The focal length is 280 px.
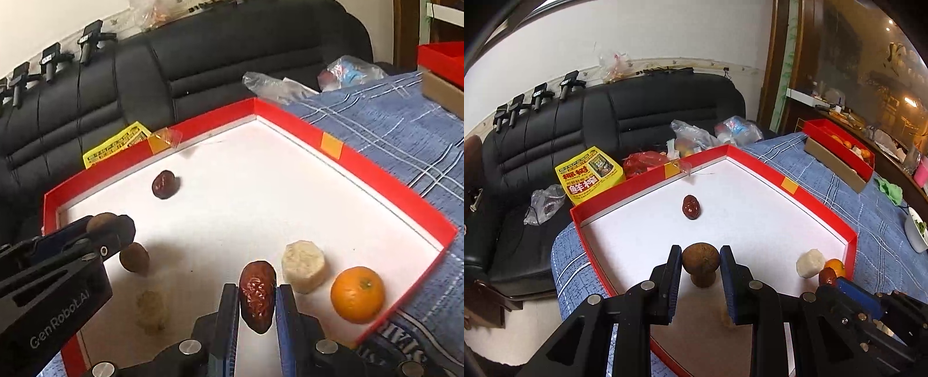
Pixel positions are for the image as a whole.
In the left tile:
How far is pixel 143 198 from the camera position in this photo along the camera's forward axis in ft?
0.847

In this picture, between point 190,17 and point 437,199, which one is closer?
point 437,199

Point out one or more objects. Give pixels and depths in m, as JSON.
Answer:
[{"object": "red-rimmed white tray", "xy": [397, 191], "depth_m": 0.193}, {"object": "wrinkled red date", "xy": [257, 302], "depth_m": 0.110}]

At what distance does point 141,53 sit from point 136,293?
39.93 inches

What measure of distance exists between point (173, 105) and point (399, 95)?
32.63 inches

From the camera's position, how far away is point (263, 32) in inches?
38.94

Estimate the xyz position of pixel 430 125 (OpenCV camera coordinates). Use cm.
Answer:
(24.9, -9.0, 29.0)

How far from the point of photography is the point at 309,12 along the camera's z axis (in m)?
0.973

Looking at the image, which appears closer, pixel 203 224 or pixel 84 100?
pixel 203 224

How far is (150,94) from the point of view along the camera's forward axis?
0.996 meters

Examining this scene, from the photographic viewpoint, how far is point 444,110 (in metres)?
0.316

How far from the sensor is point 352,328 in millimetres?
139

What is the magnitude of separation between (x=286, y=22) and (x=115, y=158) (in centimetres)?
100.8

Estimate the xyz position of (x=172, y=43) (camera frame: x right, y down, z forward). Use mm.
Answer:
(-231, -558, 960)

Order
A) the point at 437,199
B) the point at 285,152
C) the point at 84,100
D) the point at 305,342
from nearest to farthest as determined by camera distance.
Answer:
the point at 305,342, the point at 437,199, the point at 285,152, the point at 84,100

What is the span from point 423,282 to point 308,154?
161 mm

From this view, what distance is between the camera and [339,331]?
5.52 inches

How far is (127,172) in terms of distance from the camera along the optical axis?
0.947 feet
